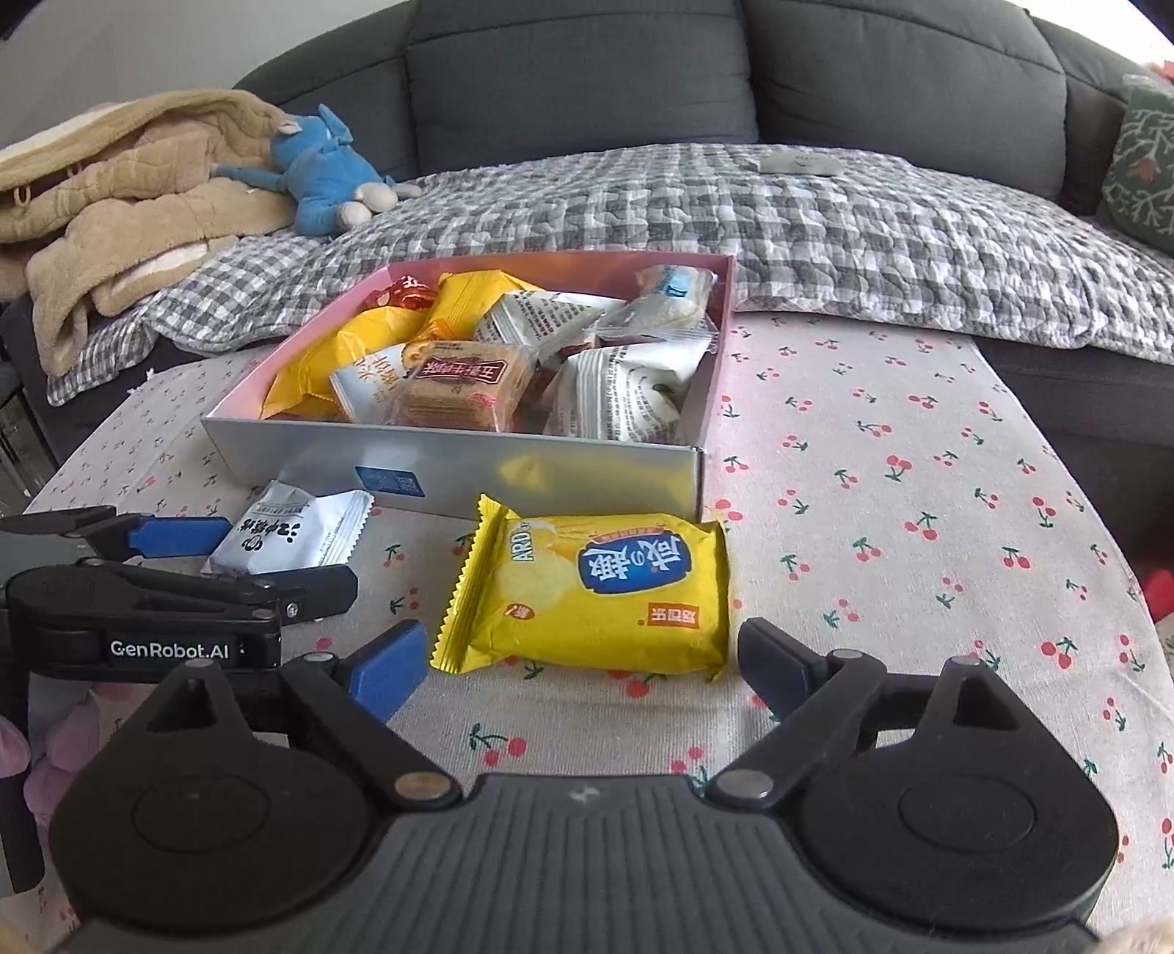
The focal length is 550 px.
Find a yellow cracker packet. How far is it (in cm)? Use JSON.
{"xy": [564, 591], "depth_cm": 15.9}
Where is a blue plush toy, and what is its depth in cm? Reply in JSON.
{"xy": [336, 190], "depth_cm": 63.4}
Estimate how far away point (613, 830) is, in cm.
5.0
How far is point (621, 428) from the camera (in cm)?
19.6
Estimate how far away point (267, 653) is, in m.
0.126
